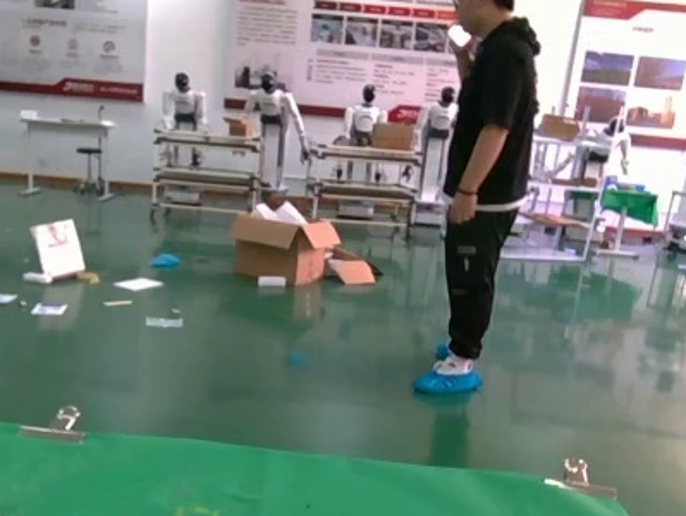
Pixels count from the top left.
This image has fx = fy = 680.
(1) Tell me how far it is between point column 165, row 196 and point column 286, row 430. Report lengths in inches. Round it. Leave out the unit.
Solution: 202
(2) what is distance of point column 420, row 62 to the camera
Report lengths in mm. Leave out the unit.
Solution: 7887
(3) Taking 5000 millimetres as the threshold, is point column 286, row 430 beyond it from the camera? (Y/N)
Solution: N.
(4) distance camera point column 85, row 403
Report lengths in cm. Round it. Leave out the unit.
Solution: 251
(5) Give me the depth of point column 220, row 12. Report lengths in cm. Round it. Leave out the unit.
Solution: 765
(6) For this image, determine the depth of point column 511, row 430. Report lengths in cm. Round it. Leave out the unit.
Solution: 283
